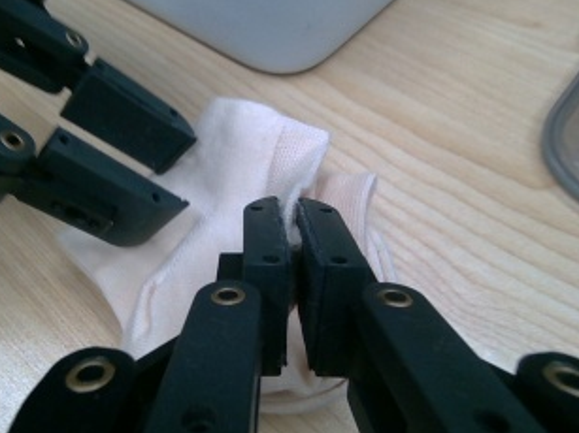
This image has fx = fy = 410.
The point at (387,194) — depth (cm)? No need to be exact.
roughly 17 centimetres
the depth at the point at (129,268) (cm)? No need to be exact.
roughly 12 centimetres
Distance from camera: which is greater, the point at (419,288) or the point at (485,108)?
the point at (485,108)
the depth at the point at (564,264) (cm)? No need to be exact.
roughly 16 centimetres
